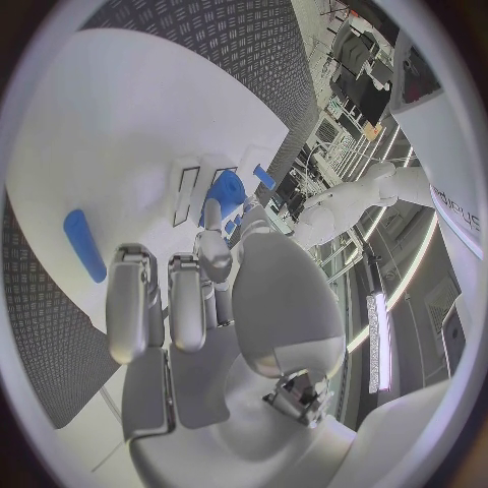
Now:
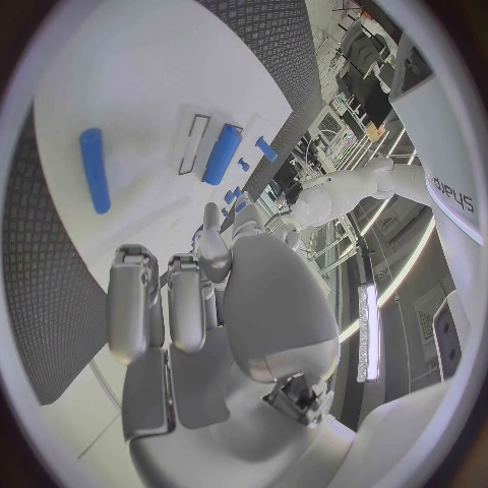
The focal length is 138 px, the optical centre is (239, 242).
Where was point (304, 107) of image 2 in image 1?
[301, 123]
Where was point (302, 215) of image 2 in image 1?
[305, 237]
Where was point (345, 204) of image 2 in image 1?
[348, 219]
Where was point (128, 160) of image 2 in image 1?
[119, 226]
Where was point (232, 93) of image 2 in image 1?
[222, 132]
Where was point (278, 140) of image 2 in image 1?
[276, 162]
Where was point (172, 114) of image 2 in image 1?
[157, 172]
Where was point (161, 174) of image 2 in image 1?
[155, 228]
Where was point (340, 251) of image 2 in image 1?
[346, 257]
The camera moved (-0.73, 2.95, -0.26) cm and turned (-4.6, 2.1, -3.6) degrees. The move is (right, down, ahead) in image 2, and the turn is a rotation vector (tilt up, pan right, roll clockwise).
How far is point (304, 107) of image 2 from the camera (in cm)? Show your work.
Same point in image 1: (301, 123)
Lens distortion: too large to triangulate
Depth: about 27.9 cm
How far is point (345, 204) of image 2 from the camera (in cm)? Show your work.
Same point in image 1: (348, 219)
Lens distortion: too large to triangulate
Depth: about 33.7 cm
